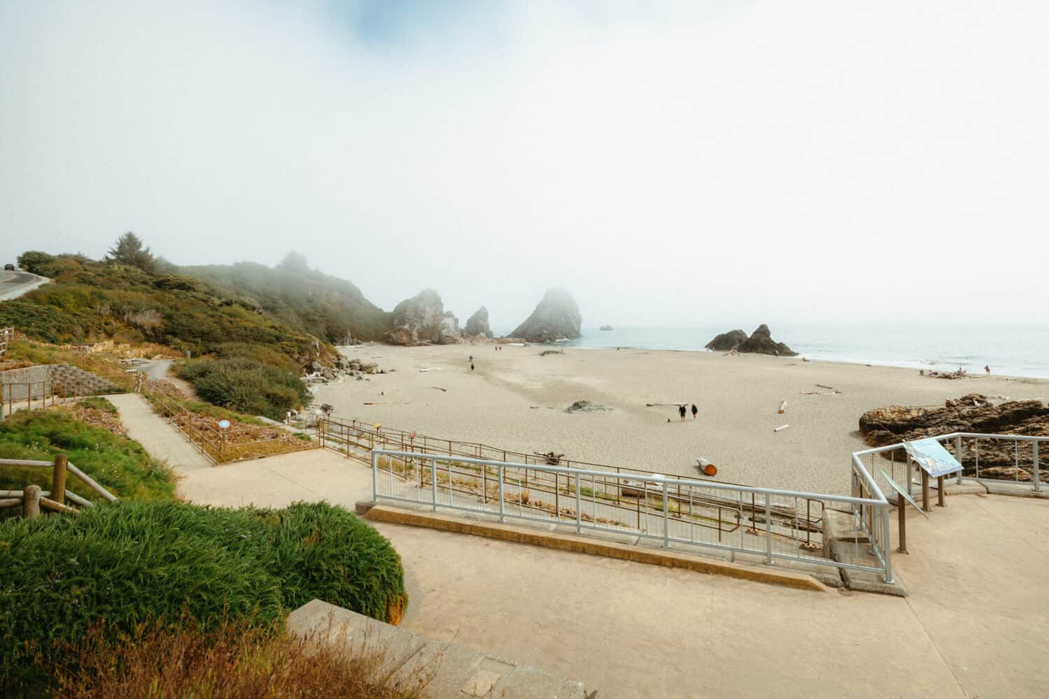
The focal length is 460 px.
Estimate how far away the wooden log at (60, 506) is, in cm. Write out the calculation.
Edges: (39, 499), (78, 512)
True span ~ 37.6 cm
Apparent span = sqrt((78 - 39)**2 + (512 - 499)**2) = 41 px
Depth = focal length * true span / apparent span = 460 * 37.6 / 41 = 421.9 cm
